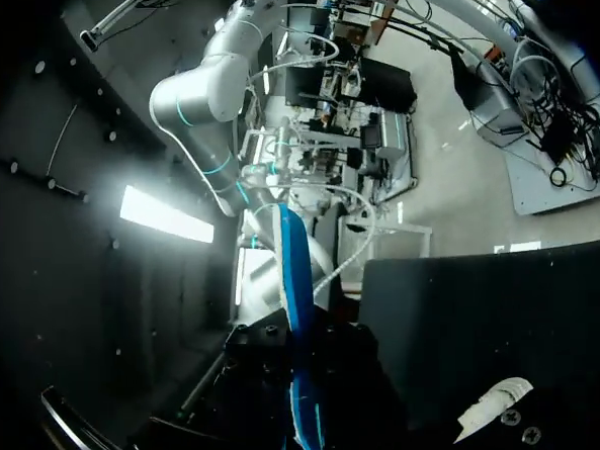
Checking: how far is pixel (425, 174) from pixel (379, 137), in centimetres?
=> 51.2cm
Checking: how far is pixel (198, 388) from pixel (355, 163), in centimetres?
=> 516.7cm
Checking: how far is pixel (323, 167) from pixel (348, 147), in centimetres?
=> 183.4cm
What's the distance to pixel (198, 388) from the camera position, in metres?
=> 3.219m
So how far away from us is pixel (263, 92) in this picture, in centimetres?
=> 503.9cm
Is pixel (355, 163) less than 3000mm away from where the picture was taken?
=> yes
